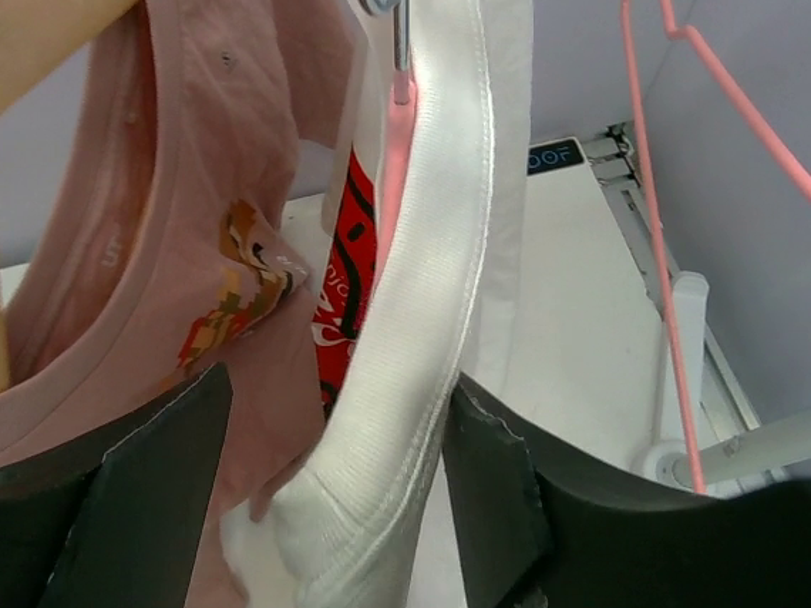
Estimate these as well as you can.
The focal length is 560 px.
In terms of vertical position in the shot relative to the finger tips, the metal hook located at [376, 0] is further up.
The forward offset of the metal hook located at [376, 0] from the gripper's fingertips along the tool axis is 0.065m.
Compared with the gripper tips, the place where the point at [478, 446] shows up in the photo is lower.
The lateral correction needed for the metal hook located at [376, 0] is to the right.
